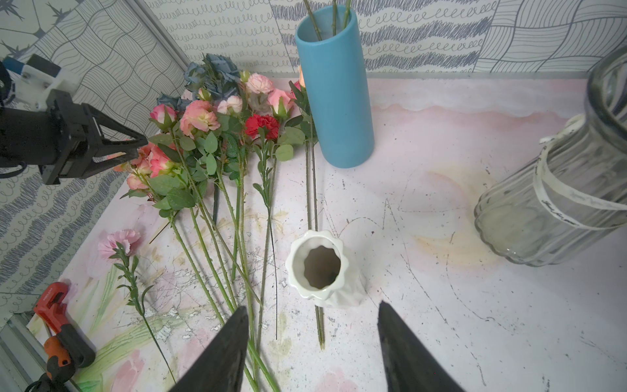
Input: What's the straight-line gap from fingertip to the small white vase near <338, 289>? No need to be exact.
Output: That's about 7 centimetres.
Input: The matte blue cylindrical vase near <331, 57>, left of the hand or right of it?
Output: Right, no doubt.
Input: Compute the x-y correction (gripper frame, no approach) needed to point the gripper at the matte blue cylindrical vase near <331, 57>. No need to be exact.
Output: You'd move 2 centimetres right and 10 centimetres up.
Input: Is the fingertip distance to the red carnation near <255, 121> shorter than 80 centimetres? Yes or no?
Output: Yes
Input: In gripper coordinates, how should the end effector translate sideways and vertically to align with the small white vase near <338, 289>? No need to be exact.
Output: You'd move 2 centimetres right and 5 centimetres down.
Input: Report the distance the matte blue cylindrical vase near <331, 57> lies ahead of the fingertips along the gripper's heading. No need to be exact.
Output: Still 22 centimetres.
